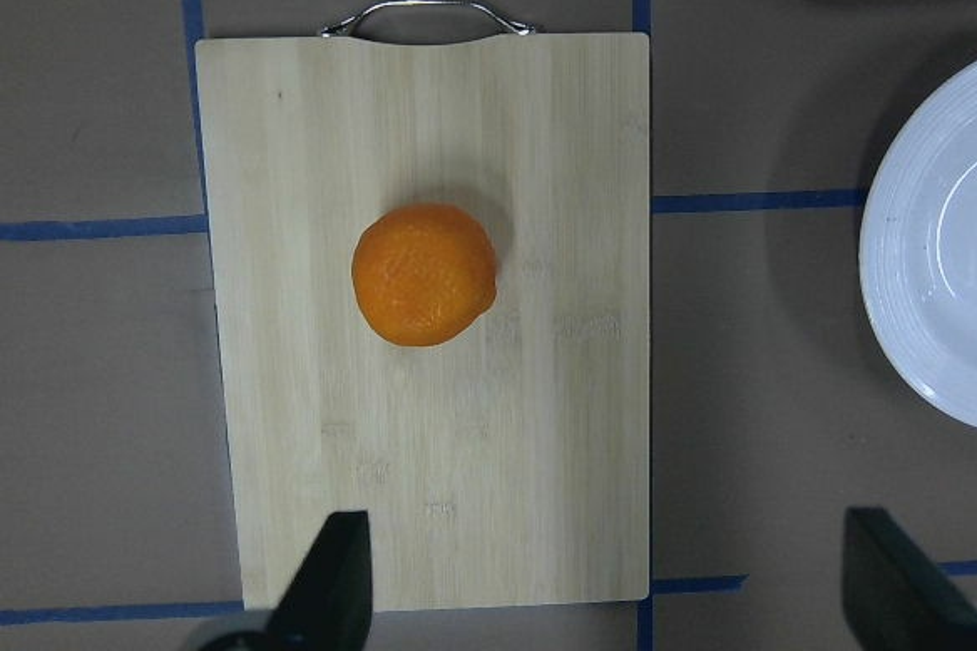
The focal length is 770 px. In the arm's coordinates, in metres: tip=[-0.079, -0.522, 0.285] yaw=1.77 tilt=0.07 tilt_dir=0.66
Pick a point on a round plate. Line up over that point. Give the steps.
Round plate: at (971, 231)
Where the gripper would land: (546, 270)
Error right in the picture ≈ 0.246 m
Error up in the picture ≈ 0.018 m
Picture right, in the arm's axes = (cos(yaw), sin(yaw)) = (cos(1.77), sin(1.77)) = (-0.198, 0.980)
Picture up, in the arm's axes = (-sin(yaw), cos(yaw)) = (-0.980, -0.198)
Move = error right · picture right + error up · picture up = 0.246 · (-0.198, 0.980) + 0.018 · (-0.980, -0.198) = (-0.066, 0.238) m
Target = tip + move = (-0.079, -0.522) + (-0.066, 0.238) = (-0.145, -0.284) m
Distance to move = √((-0.066)² + 0.238²) = 0.247 m
Lined up before moving (within 0.02 m)? 0.247 ≥ 0.02, so no
